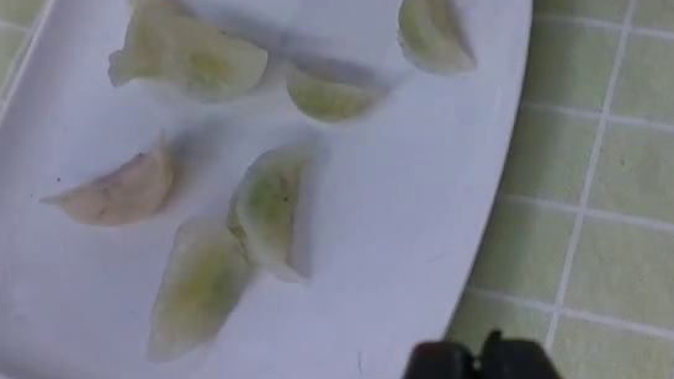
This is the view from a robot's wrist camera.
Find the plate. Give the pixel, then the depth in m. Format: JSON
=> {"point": [35, 276], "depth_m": 0.50}
